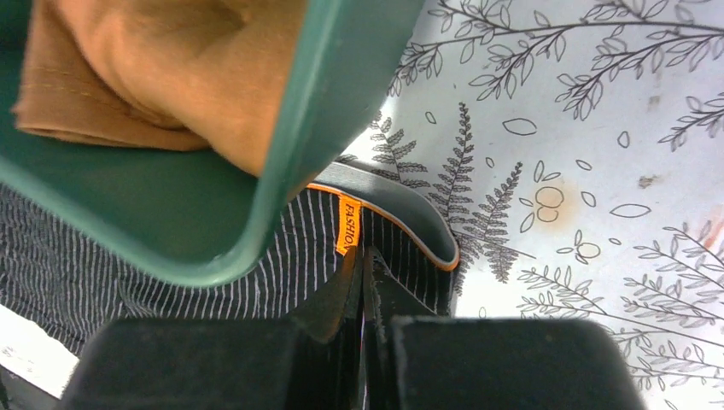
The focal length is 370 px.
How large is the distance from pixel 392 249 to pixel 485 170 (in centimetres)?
4.9

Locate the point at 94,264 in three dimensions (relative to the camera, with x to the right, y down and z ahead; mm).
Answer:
(-178, 36, 240)

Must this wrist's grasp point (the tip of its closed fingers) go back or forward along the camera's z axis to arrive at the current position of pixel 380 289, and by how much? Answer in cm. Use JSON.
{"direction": "back", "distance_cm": 5.3}

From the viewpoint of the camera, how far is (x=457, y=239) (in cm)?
14.6

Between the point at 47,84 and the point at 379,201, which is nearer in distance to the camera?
the point at 47,84

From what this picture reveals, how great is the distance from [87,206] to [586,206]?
0.144 m

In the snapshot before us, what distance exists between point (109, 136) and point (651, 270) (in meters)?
0.172

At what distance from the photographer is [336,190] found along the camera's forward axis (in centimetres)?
15.0

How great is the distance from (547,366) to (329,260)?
143 millimetres

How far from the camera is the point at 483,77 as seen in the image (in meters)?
0.119

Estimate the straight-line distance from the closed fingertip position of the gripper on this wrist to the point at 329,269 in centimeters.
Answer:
2.9

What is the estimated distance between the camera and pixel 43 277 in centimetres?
27.1

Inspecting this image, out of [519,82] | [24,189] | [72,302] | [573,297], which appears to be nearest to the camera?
[24,189]

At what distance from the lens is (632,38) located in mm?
102

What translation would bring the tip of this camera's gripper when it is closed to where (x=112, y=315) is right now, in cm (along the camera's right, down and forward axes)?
(-17.3, 5.5, 10.2)

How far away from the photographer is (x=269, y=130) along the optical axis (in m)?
0.084

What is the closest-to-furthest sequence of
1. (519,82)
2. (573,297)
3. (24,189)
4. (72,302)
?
1. (24,189)
2. (519,82)
3. (573,297)
4. (72,302)

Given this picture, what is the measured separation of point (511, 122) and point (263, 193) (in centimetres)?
9.3

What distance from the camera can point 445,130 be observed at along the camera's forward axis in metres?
0.130

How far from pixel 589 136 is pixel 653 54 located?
0.086ft

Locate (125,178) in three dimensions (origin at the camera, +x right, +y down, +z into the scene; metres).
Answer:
(-0.061, -0.008, 0.094)

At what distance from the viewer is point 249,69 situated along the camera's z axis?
0.083 m

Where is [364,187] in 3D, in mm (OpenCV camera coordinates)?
(0, -9, 147)

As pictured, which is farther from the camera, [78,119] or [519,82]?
[519,82]

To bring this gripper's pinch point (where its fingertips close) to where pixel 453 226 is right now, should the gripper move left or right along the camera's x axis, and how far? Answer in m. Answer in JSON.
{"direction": "right", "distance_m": 0.035}

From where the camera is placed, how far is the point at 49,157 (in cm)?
9.0
